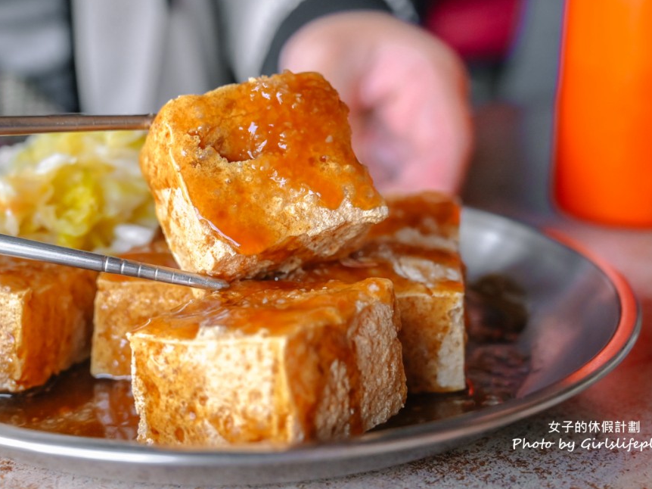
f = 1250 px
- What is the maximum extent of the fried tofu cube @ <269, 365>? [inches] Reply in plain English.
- 2.3in or so.
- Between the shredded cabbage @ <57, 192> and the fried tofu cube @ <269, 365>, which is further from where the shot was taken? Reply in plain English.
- The shredded cabbage.
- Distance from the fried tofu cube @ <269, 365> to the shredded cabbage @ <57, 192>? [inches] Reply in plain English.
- About 5.2in, straight-line.
